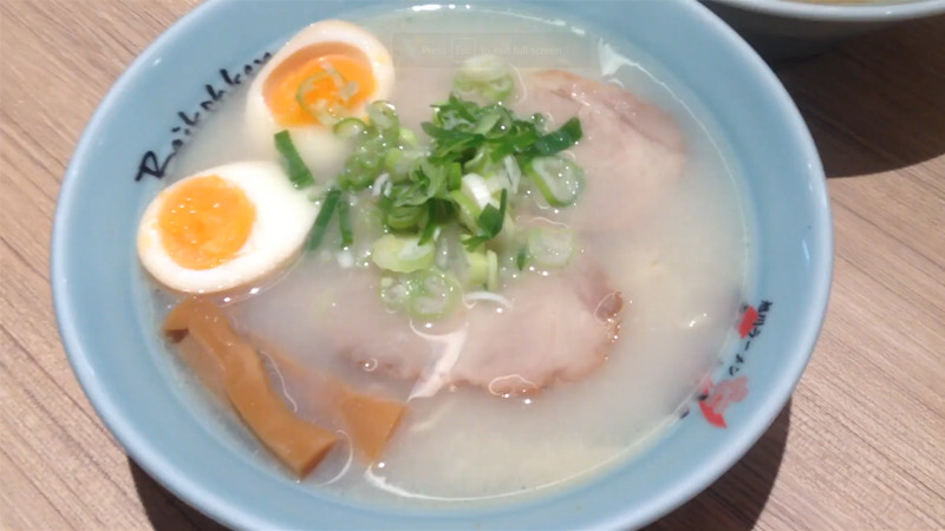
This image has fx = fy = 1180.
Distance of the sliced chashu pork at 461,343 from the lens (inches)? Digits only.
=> 12.3
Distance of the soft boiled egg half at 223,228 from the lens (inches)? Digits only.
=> 12.6
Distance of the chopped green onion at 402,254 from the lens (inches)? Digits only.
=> 12.4
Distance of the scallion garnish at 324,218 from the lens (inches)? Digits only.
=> 12.8
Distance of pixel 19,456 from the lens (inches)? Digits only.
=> 12.1
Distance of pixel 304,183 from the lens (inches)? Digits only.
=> 13.1
